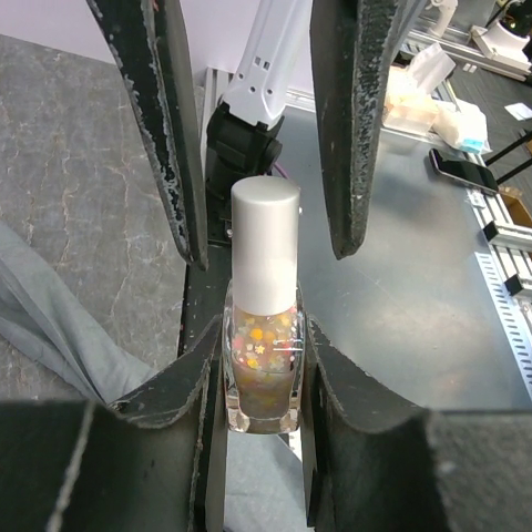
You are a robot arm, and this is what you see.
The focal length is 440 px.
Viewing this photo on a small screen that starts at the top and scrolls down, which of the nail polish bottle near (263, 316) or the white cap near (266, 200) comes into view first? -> the white cap
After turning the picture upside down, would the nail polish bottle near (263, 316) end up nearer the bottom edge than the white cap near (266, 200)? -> no
